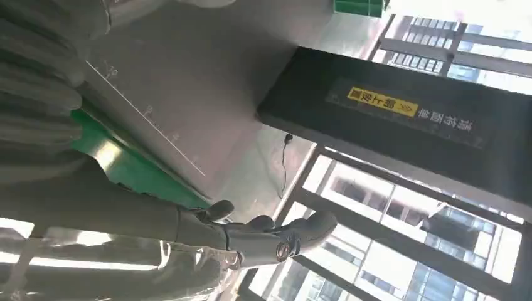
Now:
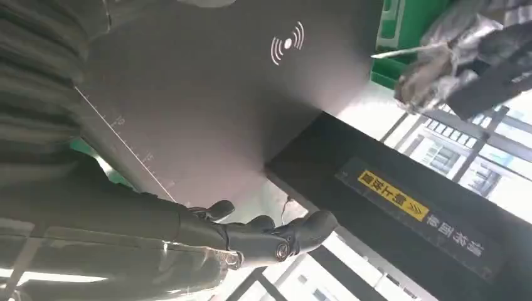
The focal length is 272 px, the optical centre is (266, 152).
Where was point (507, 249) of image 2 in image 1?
[492, 118]
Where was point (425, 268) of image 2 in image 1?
[425, 154]
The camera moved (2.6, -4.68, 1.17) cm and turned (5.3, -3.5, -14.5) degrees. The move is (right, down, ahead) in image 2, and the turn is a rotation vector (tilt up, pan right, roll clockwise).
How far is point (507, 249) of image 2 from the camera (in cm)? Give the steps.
Same point in image 1: (492, 118)
Lens distortion: small
Without the rotation = (492, 118) rotated by (-5.3, 3.5, 14.5) degrees = (520, 205)
Shift in y = 205 - 249 = -44 px
Pixels from centre = 205 - 152 = 53 px
Depth = (focal length * move down - pixels from centre * move ahead) / shift = (272 * (-4.68) - 53 * 1.17) / (-44) = (-1272.96 - 62.01) / (-44) = -1334.97 / (-44) = 30.3 cm
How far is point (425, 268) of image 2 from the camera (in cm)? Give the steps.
Same point in image 1: (425, 154)
Lens distortion: small
Without the rotation = (425, 154) rotated by (-5.3, 3.5, 14.5) degrees = (441, 224)
Shift in y = 224 - 268 = -44 px
Pixels from centre = 224 - 152 = 72 px
Depth = (focal length * move down - pixels from centre * move ahead) / shift = (272 * (-4.68) - 72 * 1.17) / (-44) = (-1272.96 - 84.24) / (-44) = -1357.2 / (-44) = 30.8 cm
